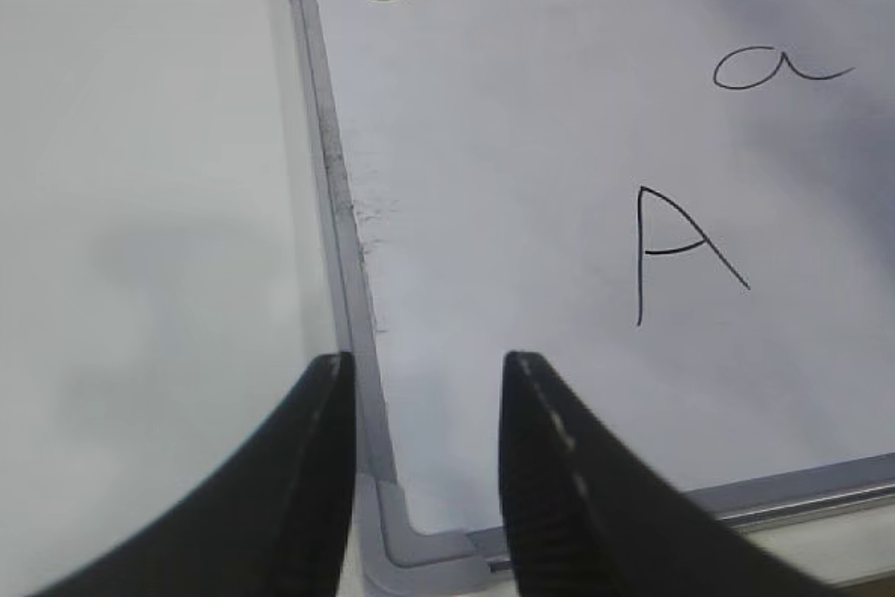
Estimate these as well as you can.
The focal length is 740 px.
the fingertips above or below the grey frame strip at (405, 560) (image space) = above
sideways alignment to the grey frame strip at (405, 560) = 0.7 centimetres left
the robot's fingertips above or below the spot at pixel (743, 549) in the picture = above
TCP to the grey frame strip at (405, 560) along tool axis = 11.5 centimetres
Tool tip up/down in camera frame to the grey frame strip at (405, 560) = down
